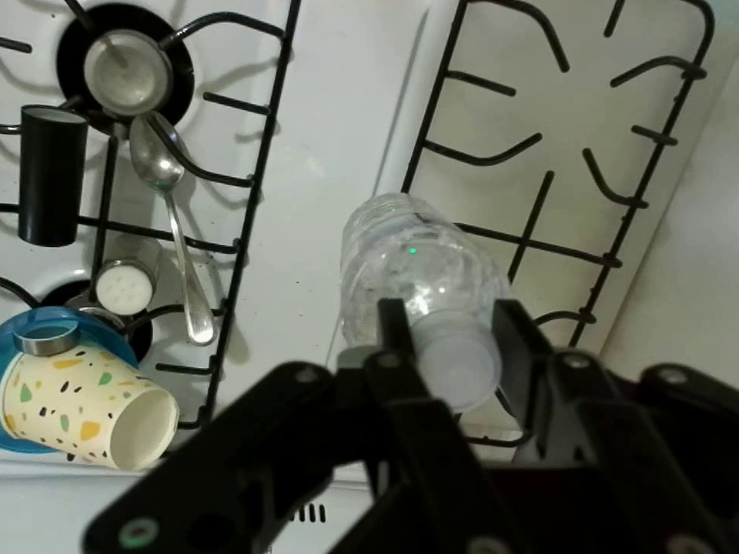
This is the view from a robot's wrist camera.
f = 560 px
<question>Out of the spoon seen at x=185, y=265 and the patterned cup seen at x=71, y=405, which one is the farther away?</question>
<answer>spoon</answer>
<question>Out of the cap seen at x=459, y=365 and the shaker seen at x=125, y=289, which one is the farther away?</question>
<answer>shaker</answer>
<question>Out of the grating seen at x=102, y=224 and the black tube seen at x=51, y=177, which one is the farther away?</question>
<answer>grating</answer>
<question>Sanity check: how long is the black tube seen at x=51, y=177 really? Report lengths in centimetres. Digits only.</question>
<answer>9.9</answer>
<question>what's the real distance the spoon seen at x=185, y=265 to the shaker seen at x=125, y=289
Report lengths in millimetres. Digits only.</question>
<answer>55</answer>
